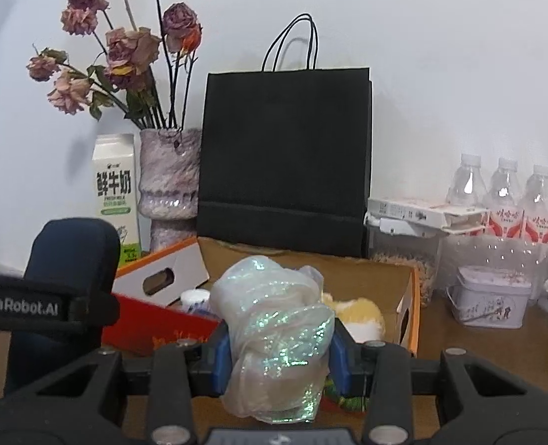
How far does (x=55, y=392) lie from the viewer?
0.222 feet

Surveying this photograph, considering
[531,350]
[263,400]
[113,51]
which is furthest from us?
[113,51]

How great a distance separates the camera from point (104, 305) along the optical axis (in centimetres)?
16.0

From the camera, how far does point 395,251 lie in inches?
19.05

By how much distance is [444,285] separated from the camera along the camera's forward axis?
1.660 feet

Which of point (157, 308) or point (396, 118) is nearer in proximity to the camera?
point (157, 308)

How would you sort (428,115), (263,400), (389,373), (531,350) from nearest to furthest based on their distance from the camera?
(389,373), (263,400), (531,350), (428,115)

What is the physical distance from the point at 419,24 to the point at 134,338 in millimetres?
593

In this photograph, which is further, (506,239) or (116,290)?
(506,239)

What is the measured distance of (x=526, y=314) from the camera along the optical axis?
1.460ft

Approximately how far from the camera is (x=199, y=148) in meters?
0.568

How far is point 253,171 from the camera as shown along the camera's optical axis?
521 millimetres

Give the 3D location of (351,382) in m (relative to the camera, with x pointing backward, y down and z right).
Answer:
(-0.090, 0.042, 0.020)

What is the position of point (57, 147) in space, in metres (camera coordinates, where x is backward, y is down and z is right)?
(-0.798, -0.193, -0.540)

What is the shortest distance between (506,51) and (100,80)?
67.5 cm

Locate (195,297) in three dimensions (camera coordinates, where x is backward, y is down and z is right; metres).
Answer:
(-0.466, 0.096, -0.102)

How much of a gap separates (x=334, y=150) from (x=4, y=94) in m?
1.021

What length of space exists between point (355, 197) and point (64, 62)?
0.569m

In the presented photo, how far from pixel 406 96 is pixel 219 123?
29.2 centimetres

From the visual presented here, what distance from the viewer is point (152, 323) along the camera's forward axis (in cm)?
32.5

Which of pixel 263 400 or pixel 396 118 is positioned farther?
pixel 396 118

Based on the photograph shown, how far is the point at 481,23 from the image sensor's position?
0.460m

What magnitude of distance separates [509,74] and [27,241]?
1216 millimetres
